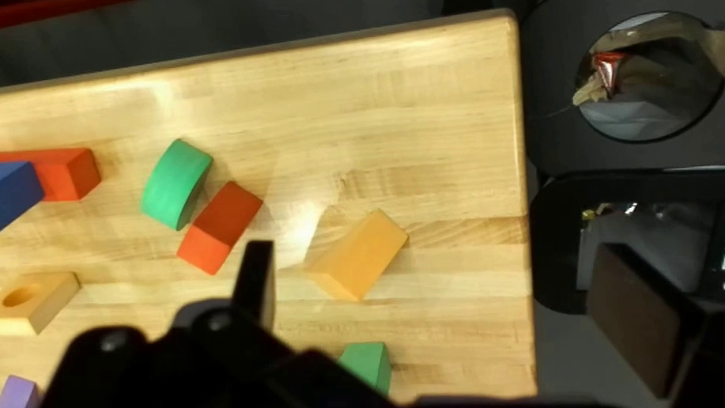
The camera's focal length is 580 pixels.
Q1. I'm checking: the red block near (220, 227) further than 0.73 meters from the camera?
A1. Nope.

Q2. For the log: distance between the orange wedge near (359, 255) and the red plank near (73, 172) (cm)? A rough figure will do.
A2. About 26 centimeters.

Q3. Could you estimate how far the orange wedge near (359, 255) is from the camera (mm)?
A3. About 478 millimeters.

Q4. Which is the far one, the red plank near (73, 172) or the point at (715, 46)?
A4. The point at (715, 46).

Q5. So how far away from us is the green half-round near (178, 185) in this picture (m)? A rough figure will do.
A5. About 0.48 meters.

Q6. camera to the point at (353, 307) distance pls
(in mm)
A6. About 548 millimeters.

